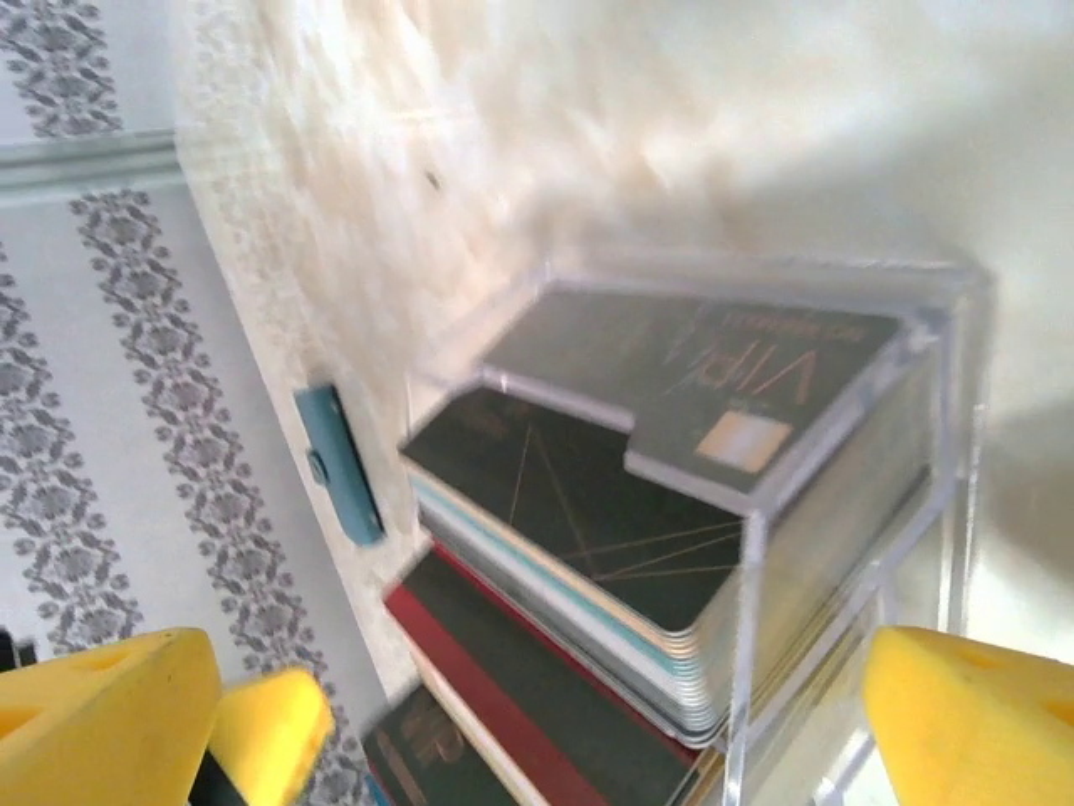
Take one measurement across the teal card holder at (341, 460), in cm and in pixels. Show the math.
True size ≈ 10.6 cm
Edge pixels: (310, 387), (364, 546)
Apparent size = √((364 - 310)² + (546 - 387)²) = 168 px
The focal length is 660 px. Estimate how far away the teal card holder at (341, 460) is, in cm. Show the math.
Depth = focal length · true size / apparent size = 660 · 10.6 / 168 = 41.6 cm
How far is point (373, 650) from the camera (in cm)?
60.1
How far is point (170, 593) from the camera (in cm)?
61.6
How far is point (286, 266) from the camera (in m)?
0.415
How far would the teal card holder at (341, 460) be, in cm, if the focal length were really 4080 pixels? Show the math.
Depth = focal length · true size / apparent size = 4080 · 10.6 / 168 = 257.4 cm
